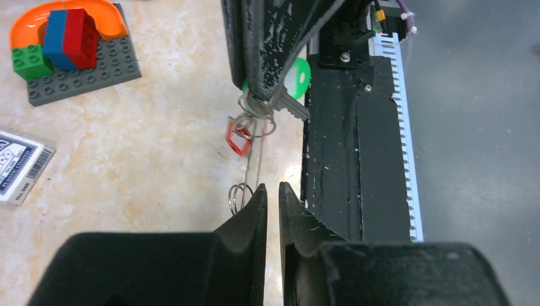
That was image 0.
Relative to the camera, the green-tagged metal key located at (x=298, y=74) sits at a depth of 140 mm.
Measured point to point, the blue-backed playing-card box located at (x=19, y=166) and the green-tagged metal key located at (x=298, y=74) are 311 mm apart.
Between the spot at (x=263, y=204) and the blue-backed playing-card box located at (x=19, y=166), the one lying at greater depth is the blue-backed playing-card box located at (x=19, y=166).
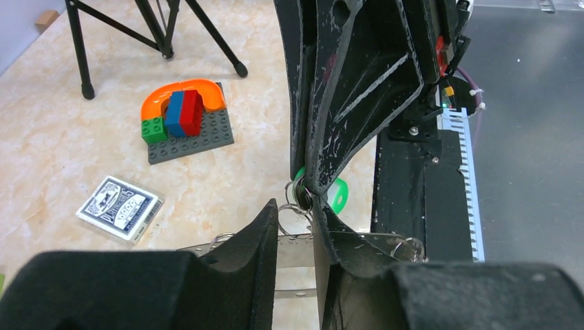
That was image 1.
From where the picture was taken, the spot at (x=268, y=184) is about 413 mm away.
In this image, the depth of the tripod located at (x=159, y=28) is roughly 502 mm.
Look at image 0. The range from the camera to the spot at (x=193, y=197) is 297 mm.
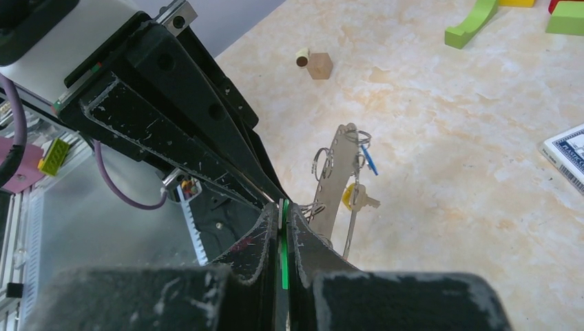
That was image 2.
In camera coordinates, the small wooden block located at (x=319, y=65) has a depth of 470 mm.
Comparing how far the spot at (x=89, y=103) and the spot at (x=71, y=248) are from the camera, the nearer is the spot at (x=89, y=103).
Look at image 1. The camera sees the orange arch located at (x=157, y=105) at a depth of 460 mm.
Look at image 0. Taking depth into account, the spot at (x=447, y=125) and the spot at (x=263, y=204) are 329 mm apart.
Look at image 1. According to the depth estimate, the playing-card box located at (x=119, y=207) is 384 mm from the camera.
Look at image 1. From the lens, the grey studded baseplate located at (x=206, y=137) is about 448 mm away.
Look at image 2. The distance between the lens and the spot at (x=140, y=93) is 135 mm.
